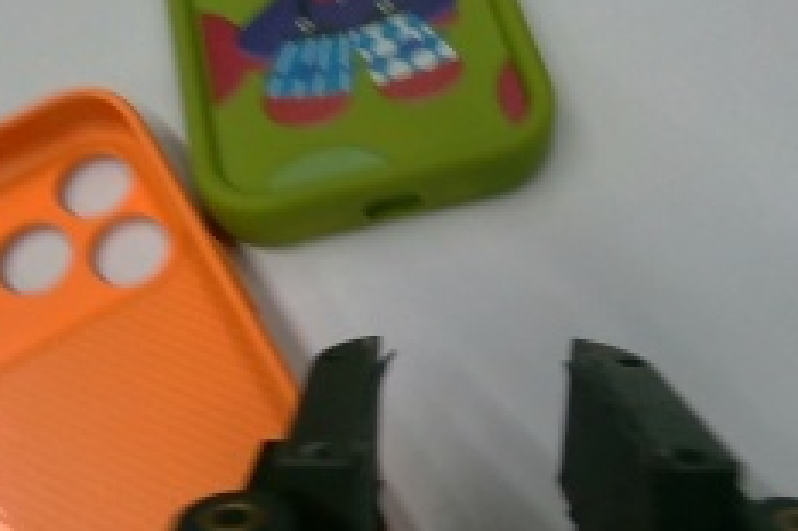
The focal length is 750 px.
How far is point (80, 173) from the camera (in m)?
0.164
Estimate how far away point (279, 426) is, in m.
0.136
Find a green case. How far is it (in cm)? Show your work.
Pixel: (368, 87)
Edge pixels: (186, 93), (528, 41)
Size in pixels = sqrt((528 - 186)^2 + (93 - 41)^2) = 346 px
Actual size ≈ 7.2 cm
Distance = focal length * actual size / size in pixels = 750 * 7.2 / 346 = 15.6 cm
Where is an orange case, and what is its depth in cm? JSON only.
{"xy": [35, 453], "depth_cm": 13.9}
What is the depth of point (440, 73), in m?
0.154
